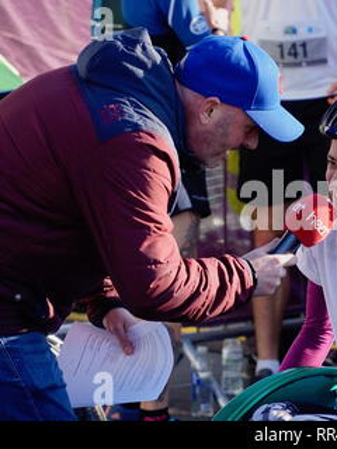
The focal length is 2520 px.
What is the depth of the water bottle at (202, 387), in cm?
1286.7
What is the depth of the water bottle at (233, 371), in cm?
1339.8
